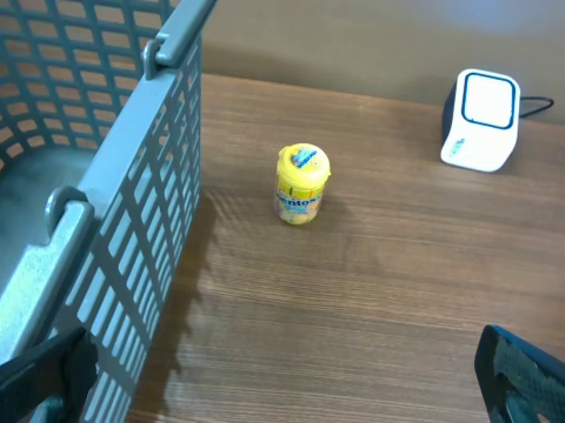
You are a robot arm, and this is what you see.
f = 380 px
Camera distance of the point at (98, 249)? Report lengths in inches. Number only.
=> 7.2
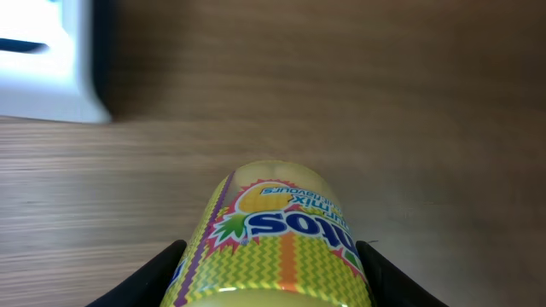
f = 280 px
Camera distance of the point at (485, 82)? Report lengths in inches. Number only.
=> 10.9
